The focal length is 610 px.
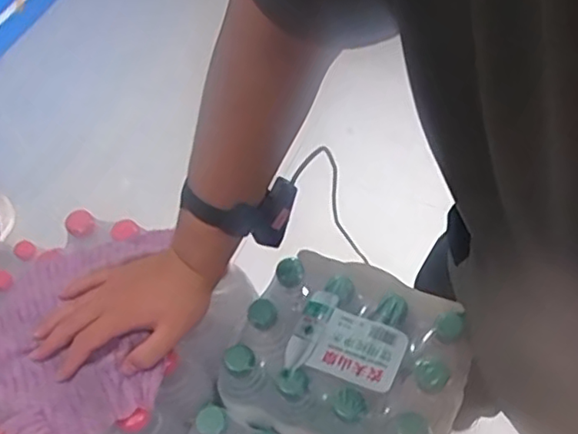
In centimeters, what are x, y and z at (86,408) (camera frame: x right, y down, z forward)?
(-19.0, 17.9, 56.8)

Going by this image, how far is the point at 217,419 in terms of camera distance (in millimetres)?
580

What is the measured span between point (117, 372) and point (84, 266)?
14.0 centimetres

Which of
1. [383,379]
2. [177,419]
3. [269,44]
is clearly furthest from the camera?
[177,419]

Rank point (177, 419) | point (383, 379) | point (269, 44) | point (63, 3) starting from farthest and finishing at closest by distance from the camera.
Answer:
point (63, 3)
point (177, 419)
point (383, 379)
point (269, 44)

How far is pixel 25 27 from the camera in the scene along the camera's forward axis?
252.8 centimetres

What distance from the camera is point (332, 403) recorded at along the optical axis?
0.574 m

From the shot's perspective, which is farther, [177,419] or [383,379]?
[177,419]

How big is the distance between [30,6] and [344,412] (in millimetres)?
2452

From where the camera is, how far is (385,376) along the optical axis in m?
0.578

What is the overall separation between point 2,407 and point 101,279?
154 mm

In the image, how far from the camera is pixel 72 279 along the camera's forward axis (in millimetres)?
666

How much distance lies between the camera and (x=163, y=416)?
65.8 cm

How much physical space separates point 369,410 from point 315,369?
0.214ft

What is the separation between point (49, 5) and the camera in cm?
259.5

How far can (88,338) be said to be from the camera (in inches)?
23.19

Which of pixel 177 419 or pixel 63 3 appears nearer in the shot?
pixel 177 419

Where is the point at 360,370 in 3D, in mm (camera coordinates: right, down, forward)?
(69, 150, 584)

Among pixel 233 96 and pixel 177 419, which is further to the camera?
pixel 177 419

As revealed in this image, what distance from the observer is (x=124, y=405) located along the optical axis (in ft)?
1.885

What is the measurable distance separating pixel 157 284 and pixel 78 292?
0.102m

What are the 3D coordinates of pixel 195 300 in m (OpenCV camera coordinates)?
(-0.093, 0.084, 0.608)

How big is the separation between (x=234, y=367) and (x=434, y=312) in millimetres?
213
